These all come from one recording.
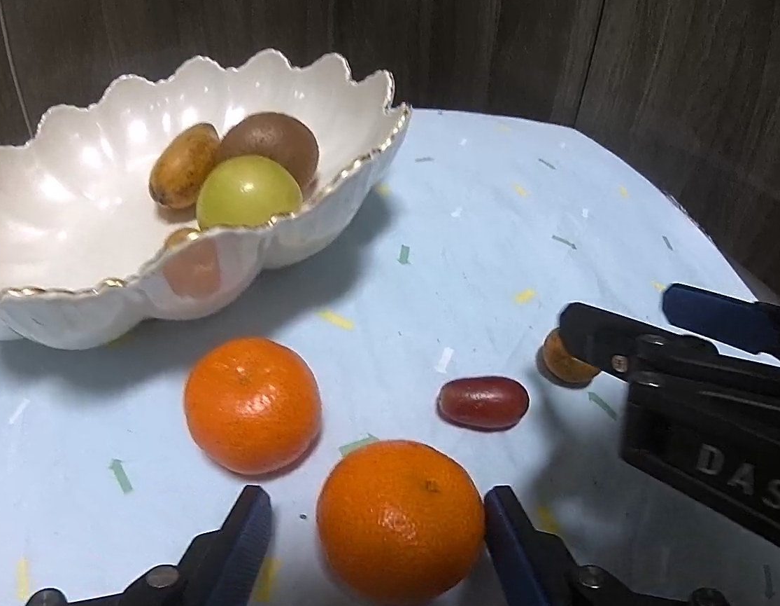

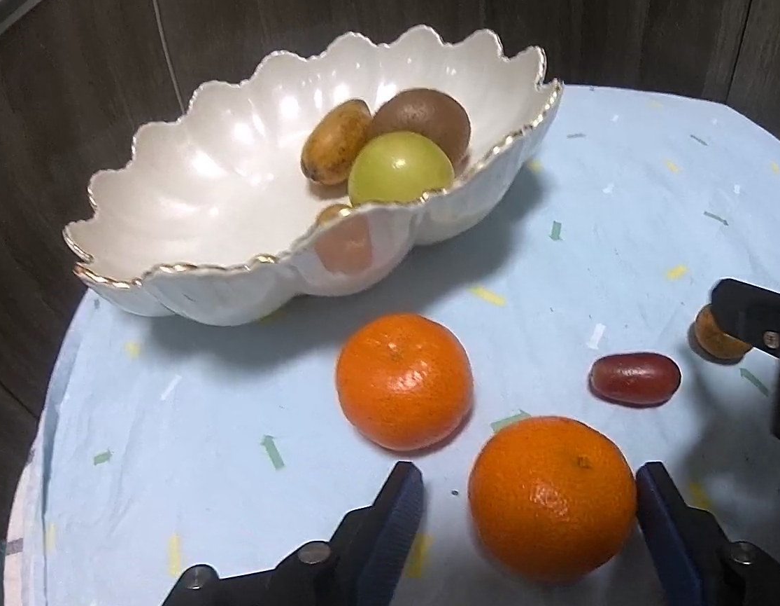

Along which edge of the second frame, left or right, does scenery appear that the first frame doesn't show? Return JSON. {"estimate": "left"}
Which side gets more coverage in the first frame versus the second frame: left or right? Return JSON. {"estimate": "right"}
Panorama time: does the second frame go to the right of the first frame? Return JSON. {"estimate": "no"}
